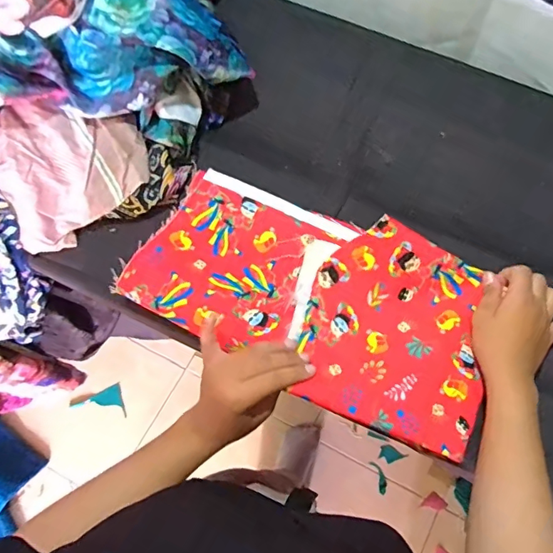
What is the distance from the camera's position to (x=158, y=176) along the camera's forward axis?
550mm

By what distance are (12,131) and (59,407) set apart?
3.460 feet

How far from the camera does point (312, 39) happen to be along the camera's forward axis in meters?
0.631

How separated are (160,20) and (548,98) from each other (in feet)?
1.433

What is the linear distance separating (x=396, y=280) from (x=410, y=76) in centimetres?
28.3

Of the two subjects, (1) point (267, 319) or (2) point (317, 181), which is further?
(2) point (317, 181)

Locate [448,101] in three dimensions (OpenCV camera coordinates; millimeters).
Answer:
(213, -215, 587)

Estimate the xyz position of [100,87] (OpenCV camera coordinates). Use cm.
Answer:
(-18.1, -19.5, 52.6)

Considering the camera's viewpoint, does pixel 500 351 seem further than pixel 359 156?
No

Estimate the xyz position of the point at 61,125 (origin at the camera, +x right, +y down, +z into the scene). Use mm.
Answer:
(-219, -153, 520)

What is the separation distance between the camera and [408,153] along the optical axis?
595 mm

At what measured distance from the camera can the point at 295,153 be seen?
613 millimetres

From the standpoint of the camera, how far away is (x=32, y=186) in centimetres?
52.3

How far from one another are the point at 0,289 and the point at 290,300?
0.328 meters

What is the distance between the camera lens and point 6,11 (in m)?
0.440

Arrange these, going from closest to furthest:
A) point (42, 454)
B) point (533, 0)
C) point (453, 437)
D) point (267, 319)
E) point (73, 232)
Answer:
point (453, 437)
point (267, 319)
point (73, 232)
point (533, 0)
point (42, 454)

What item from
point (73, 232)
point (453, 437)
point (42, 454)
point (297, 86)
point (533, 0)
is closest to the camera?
point (453, 437)

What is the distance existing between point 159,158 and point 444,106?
349 mm

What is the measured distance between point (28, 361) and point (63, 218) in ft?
1.127

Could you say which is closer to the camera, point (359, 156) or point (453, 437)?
point (453, 437)

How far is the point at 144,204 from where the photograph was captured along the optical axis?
54.9 cm

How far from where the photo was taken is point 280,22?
64.4cm

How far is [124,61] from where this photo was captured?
1.710 feet
